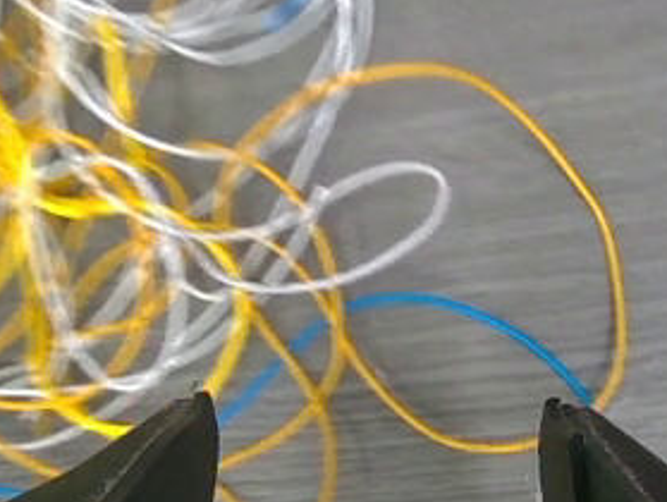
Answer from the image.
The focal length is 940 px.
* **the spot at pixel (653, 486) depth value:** 0.10 m
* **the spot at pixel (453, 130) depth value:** 0.25 m
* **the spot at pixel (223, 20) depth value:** 0.26 m
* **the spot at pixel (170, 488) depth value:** 0.12 m
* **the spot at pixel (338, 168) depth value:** 0.26 m
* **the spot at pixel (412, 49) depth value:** 0.26 m
